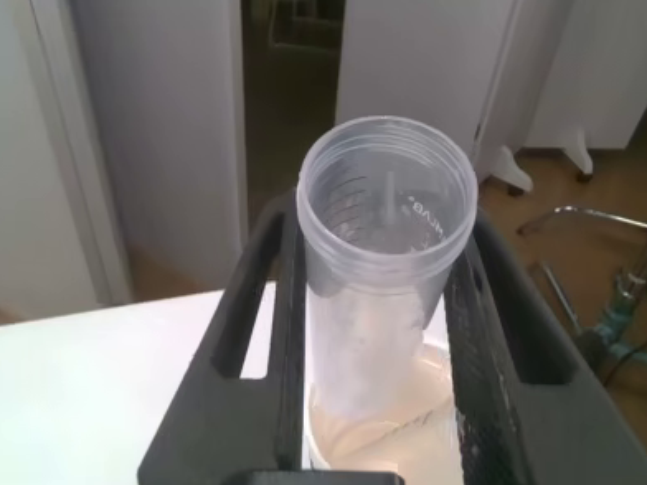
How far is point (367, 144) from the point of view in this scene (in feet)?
0.397

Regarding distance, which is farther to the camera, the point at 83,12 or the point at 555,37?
the point at 555,37

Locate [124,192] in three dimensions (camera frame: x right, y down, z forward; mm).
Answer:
(-425, -108, 1149)

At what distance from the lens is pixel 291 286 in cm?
10.2

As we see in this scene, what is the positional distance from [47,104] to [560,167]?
1.614 m

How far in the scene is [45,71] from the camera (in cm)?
72.5

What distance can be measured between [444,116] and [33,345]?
4.187ft

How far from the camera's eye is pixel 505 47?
129.1 cm

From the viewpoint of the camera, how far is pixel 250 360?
1.070 feet

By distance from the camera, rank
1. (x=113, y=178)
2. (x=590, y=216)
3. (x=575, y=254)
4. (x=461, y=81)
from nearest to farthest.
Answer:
(x=113, y=178) < (x=461, y=81) < (x=575, y=254) < (x=590, y=216)

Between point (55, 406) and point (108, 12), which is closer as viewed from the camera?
point (55, 406)

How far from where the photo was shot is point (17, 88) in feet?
2.454

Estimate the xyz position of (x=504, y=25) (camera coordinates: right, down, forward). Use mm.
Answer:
(431, -516, 1261)

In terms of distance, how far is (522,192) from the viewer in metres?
1.701

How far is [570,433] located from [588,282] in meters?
1.509

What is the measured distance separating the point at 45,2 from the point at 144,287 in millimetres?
712

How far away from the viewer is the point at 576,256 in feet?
4.903

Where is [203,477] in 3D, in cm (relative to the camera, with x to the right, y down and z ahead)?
(-1.5, 2.9, 6.7)

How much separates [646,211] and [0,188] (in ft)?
5.761

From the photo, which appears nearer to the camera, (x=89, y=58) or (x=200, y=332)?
(x=200, y=332)

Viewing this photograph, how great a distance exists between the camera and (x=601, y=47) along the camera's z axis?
164.3 centimetres

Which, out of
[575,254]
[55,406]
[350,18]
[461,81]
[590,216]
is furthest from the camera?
[590,216]

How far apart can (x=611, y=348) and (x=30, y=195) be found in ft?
3.573
